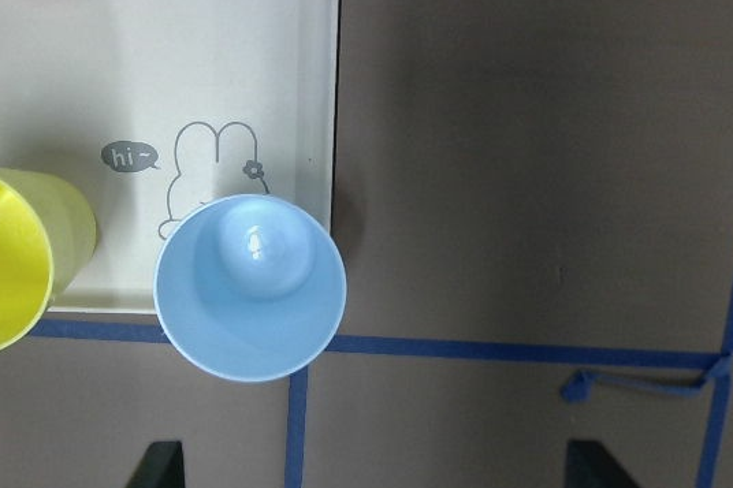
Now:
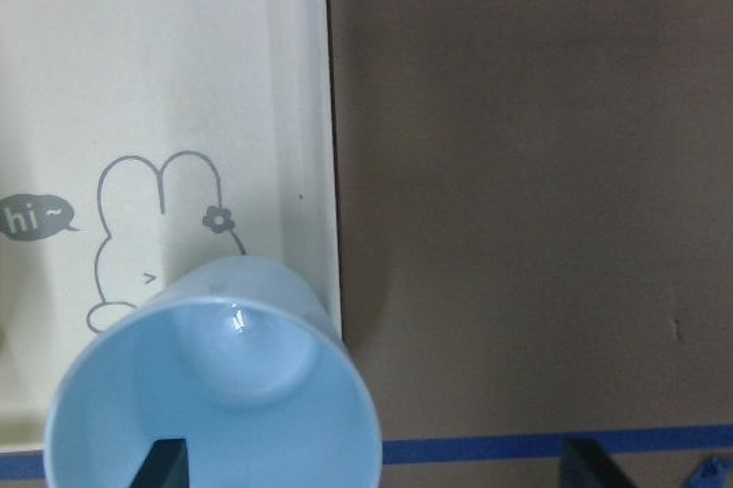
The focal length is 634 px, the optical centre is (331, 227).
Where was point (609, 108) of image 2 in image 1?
[521, 118]
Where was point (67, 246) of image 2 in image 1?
[151, 179]
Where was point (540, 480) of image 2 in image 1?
[459, 374]
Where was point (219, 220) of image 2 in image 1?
[254, 170]
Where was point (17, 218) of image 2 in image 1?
[119, 156]
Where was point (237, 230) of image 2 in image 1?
[265, 178]
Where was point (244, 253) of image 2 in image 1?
[268, 193]
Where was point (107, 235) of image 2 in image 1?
[178, 174]
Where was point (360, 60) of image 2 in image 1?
[357, 72]
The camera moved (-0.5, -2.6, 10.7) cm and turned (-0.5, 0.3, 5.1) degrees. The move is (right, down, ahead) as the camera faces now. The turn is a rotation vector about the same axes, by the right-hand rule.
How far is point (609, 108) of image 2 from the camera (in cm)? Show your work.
Same point in image 1: (521, 118)
Lens distortion: small
With the camera's turn undone = (521, 118) rotated by (0.5, -0.3, -5.1) degrees = (507, 96)
Parallax in x = 507 - 609 = -102 px
Pixels from centre = 507 - 331 = 176 px
Depth = (focal length · move right - pixels from centre · move ahead) / parallax = (634 · (-0.5) - 176 · 10.7) / (-102) = (-317 - 1883.2) / (-102) = -2200.2 / (-102) = 21.6 cm
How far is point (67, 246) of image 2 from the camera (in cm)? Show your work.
Same point in image 1: (151, 179)
Lens distortion: small
With the camera's turn undone = (151, 179) rotated by (0.5, -0.3, -5.1) degrees = (143, 190)
Parallax in x = 143 - 67 = 76 px
Pixels from centre = 143 - 331 = -188 px
Depth = (focal length · move right - pixels from centre · move ahead) / parallax = (634 · (-0.5) - (-188) · 10.7) / 76 = (-317 - (-2011.6)) / 76 = 1694.6 / 76 = 22.3 cm
